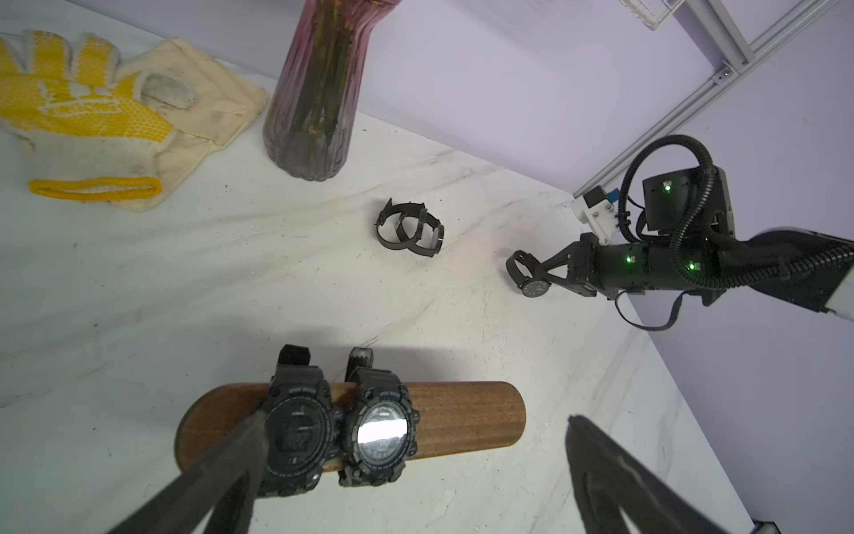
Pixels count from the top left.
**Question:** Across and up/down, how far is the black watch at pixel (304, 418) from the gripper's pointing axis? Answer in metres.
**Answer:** You'd move 0.067 m to the left and 0.064 m down.

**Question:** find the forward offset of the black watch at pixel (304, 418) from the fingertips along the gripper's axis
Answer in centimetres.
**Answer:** Still 5.4 cm.

